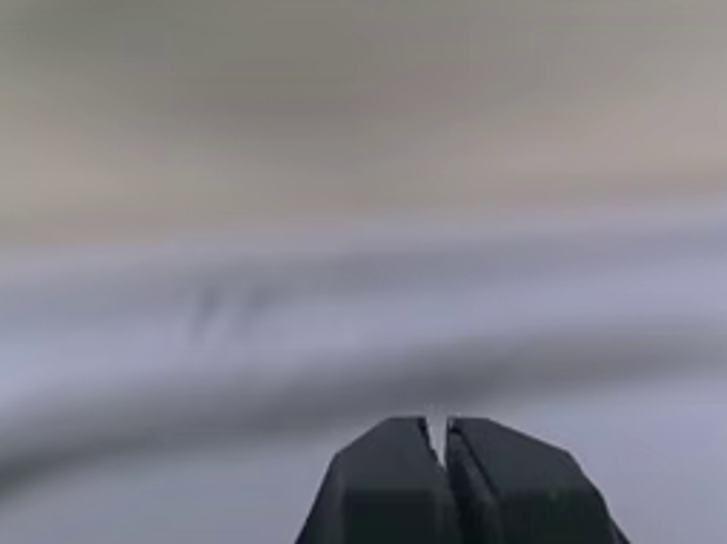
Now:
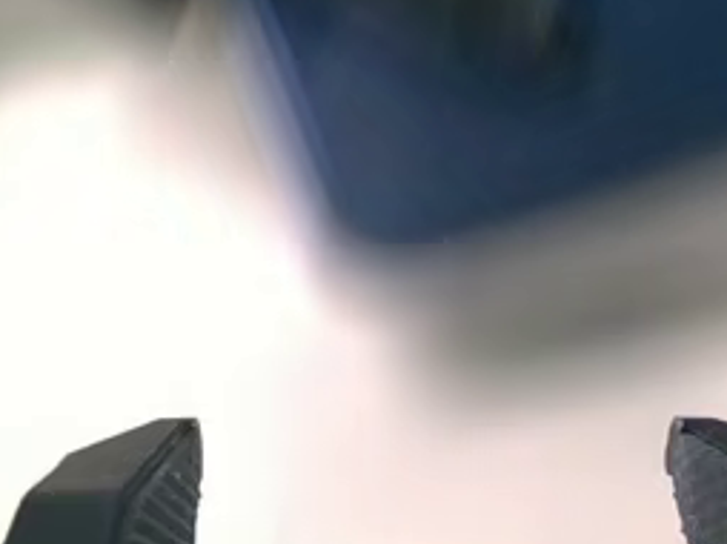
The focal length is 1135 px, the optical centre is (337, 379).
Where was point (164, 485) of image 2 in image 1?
on the gripper
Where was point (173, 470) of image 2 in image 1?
on the gripper
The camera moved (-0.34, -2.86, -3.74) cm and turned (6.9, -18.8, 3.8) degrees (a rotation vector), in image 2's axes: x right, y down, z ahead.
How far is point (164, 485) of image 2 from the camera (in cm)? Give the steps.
In image 1: it moves with the camera, so can't triangulate
Estimated depth ≈ 8.3 cm
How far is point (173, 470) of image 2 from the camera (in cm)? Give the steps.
In image 1: it moves with the camera, so can't triangulate
Estimated depth ≈ 8.7 cm
